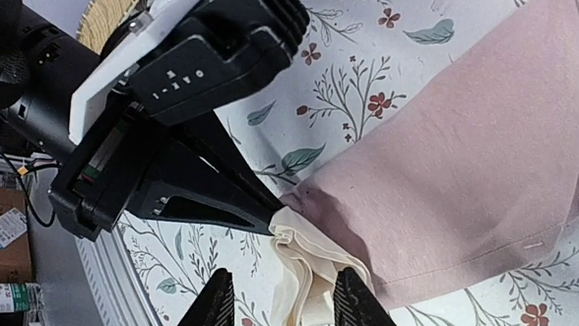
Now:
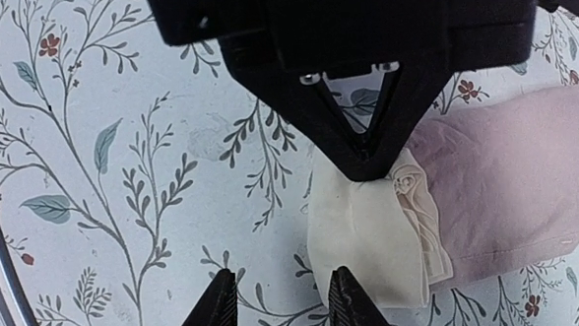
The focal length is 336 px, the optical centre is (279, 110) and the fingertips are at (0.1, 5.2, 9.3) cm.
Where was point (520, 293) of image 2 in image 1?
[508, 304]
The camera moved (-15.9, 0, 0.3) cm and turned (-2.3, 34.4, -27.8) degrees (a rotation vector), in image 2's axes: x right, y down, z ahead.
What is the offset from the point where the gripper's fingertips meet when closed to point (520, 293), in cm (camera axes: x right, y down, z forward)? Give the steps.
Same point in image 1: (508, 304)
Lens distortion: too large to triangulate
Depth ~ 13.5 cm
Right of the camera ~ 13.5 cm
Down from the camera ~ 10.2 cm
Offset = (right, down, depth) - fingertips = (13.5, 10.2, 13.5) - (0.1, 5.2, 9.3) = (13.4, 5.0, 4.2) cm
Would the fingertips close on that exact spot? no
